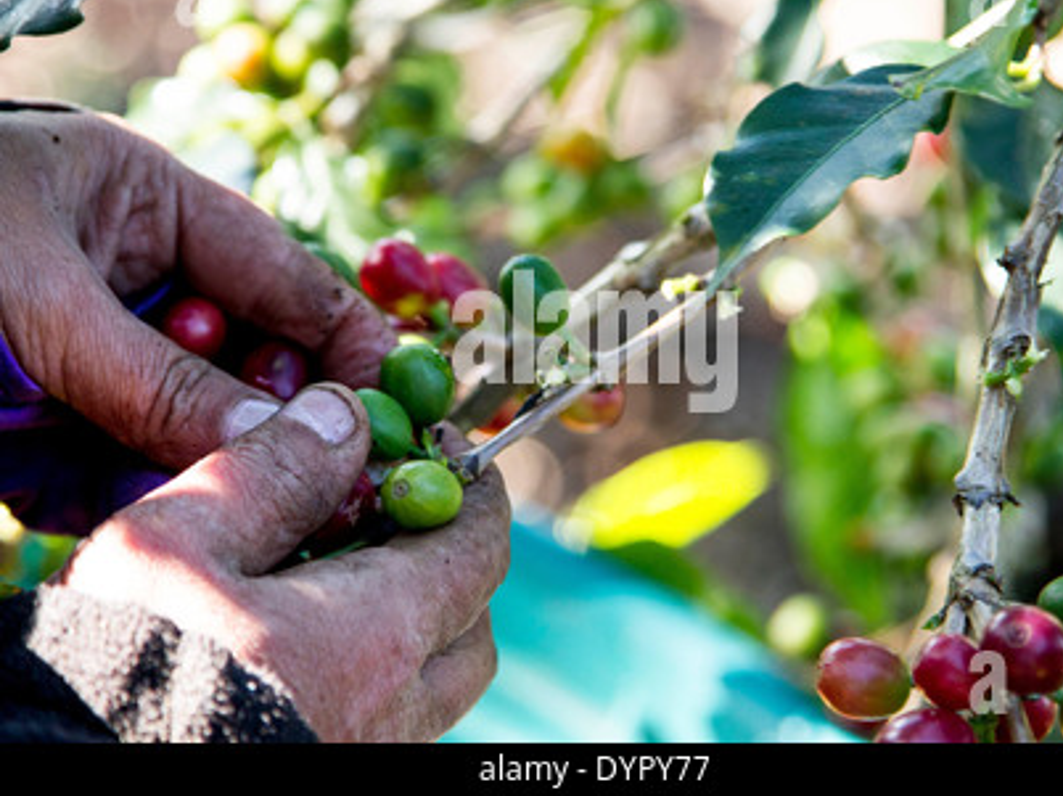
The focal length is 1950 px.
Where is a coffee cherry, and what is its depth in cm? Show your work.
Pixel: (926, 728)
Edge pixels: (881, 728), (971, 728)
Size in the image = 971 - 881 = 90 px
Actual size ≈ 1.5 cm
Distance from the camera = focal length × actual size / size in the image = 1950 × 1.5 / 90 = 32.5 cm
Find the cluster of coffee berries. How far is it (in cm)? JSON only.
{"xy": [987, 678], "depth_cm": 32.5}
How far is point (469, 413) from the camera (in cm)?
44.1
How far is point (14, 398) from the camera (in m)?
0.40
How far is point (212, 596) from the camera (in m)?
0.33
